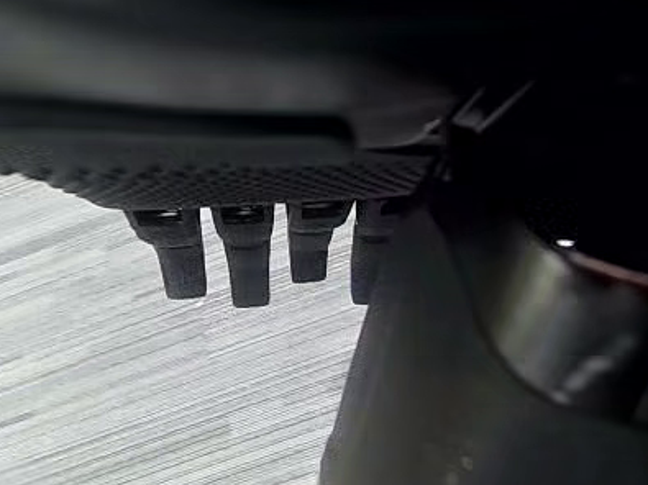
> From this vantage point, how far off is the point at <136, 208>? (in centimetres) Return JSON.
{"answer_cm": 9.4}
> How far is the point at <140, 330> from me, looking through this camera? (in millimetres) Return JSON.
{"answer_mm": 613}
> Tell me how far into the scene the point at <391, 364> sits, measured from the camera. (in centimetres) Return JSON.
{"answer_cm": 7.1}
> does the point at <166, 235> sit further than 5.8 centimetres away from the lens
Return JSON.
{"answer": true}
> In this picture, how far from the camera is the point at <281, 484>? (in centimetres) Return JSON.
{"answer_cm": 54.5}
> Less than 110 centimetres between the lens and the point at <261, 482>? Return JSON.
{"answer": true}
